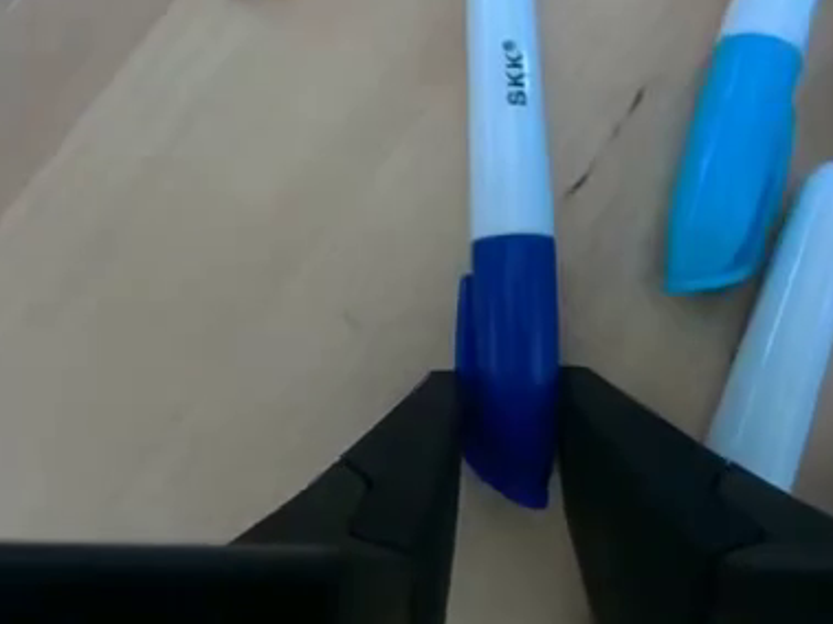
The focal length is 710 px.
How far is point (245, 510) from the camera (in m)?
0.104
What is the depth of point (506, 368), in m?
0.094
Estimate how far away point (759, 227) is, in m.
0.098
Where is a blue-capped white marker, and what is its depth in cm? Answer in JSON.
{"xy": [728, 194], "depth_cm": 9.7}
